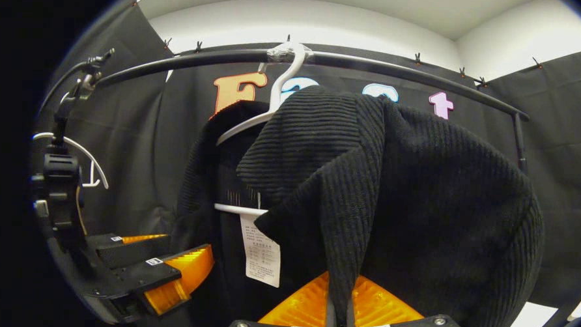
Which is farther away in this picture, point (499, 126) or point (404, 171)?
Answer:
Point (499, 126)
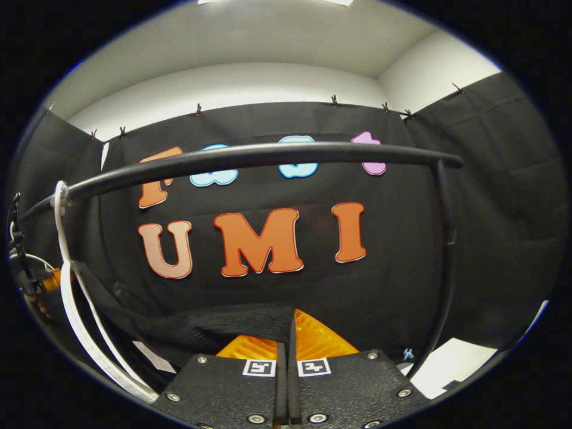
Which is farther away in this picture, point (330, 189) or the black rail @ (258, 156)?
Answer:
Point (330, 189)
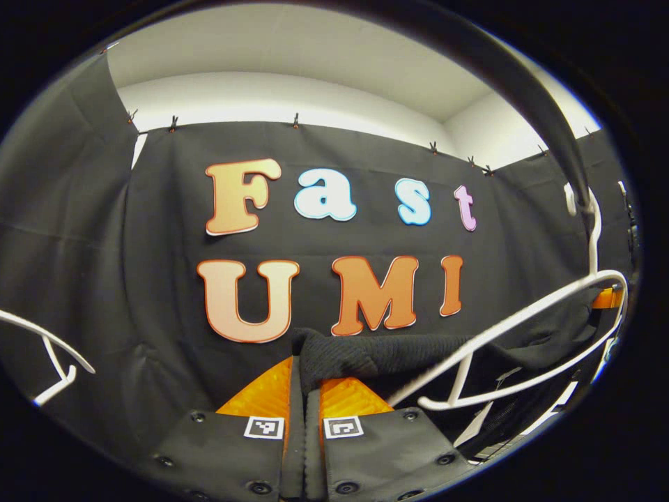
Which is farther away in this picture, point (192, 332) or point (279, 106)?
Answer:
Point (279, 106)
